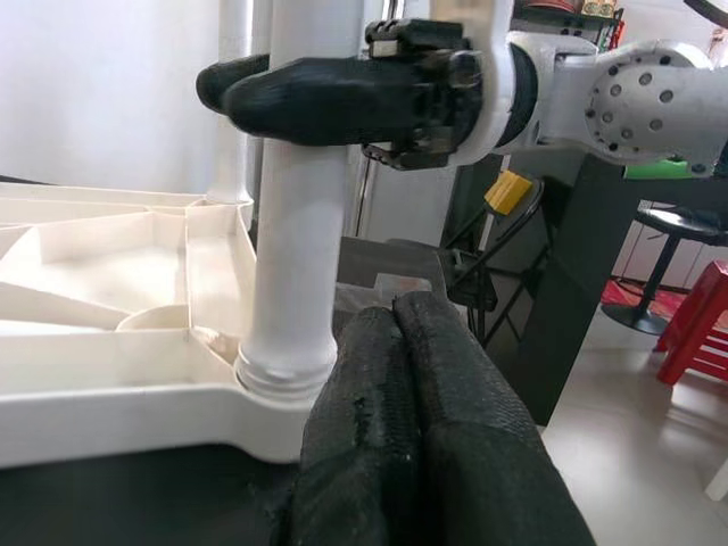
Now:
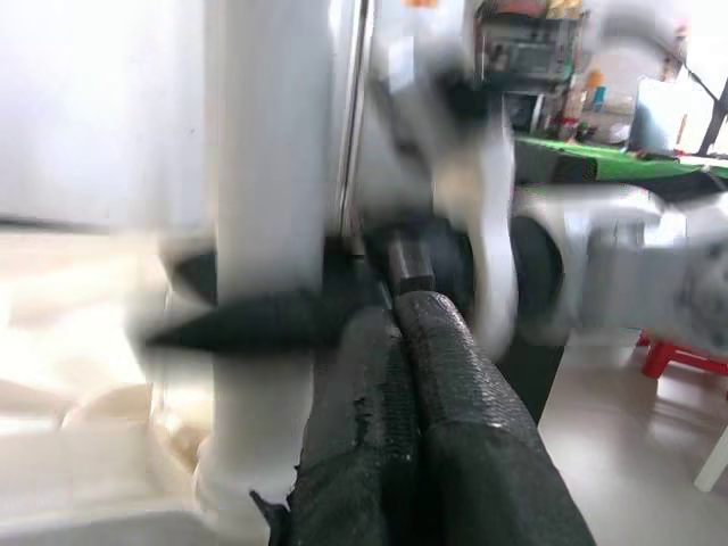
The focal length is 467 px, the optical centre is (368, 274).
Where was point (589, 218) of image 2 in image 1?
moved
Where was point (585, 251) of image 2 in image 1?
moved
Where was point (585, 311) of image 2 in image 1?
moved
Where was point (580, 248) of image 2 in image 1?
moved
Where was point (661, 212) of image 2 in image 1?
moved
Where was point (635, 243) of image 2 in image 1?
moved
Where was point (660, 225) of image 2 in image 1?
moved
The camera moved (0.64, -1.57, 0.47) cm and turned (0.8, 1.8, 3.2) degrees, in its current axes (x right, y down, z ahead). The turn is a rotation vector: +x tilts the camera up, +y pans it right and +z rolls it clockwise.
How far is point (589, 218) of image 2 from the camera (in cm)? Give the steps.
In image 1: it moved, so can't triangulate
Estimated depth ≈ 22.0 cm
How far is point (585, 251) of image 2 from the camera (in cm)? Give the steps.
In image 1: it moved, so can't triangulate
Estimated depth ≈ 22.0 cm
